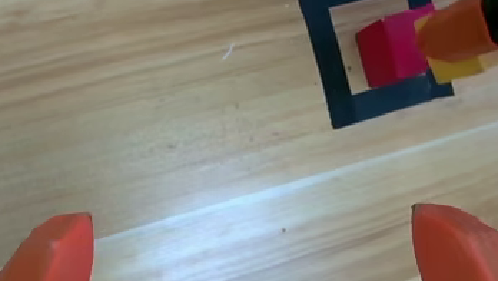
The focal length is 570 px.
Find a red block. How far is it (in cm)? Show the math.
Location: (389, 56)
Opposite edges: (392, 16), (409, 76)
Span in pixels = √((409 − 392)² + (76 − 16)²) = 62 px
True span ≈ 4.0 cm
Depth = focal length × true span / span in pixels = 570 × 4.0 / 62 = 36.8 cm
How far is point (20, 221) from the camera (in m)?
0.346
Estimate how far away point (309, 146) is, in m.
0.389
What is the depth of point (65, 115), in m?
0.352
